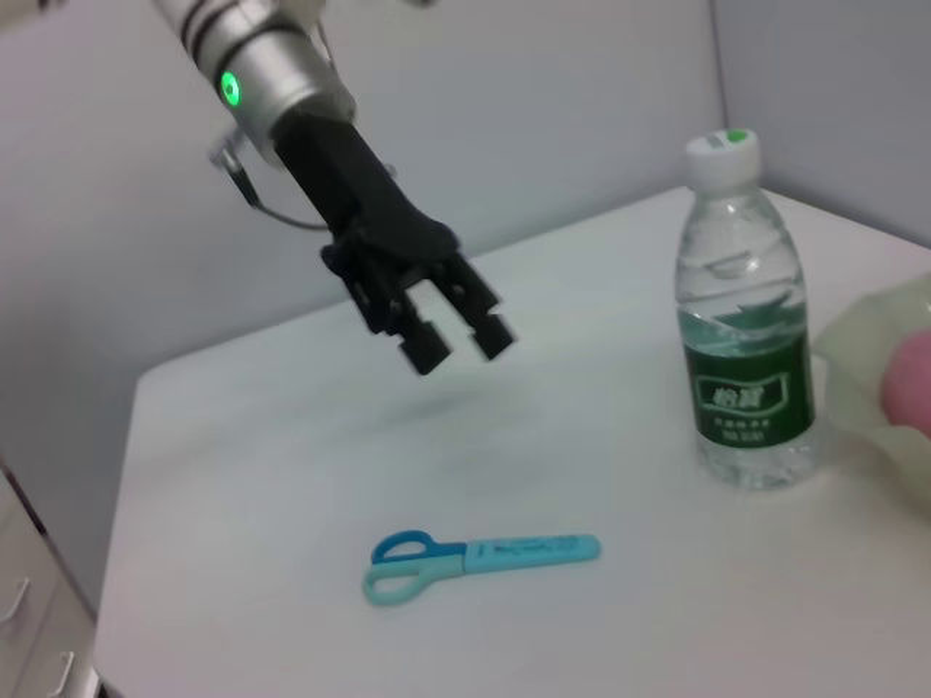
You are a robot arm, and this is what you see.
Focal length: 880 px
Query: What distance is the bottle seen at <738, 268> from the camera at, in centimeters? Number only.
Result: 39.6
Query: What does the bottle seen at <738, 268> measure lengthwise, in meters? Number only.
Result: 0.178
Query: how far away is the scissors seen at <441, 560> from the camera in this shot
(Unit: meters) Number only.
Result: 0.457
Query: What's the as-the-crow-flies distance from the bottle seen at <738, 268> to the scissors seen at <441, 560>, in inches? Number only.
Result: 8.2
